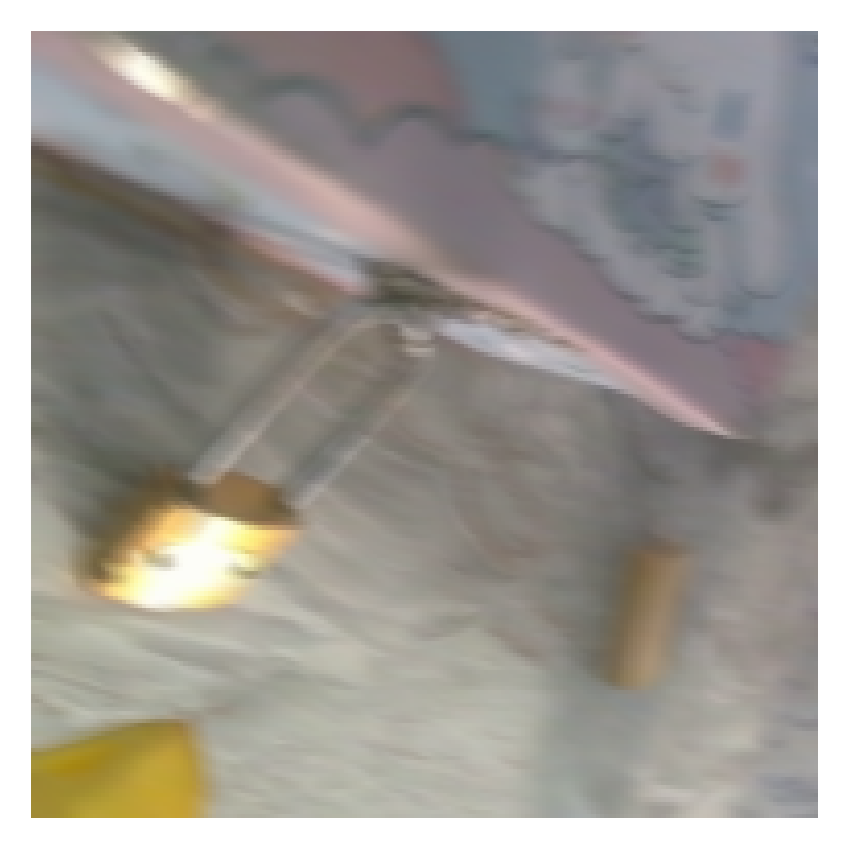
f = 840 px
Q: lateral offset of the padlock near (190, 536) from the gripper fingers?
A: Looks like 61 mm to the left.
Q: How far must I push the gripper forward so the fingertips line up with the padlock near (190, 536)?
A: 54 mm or so.
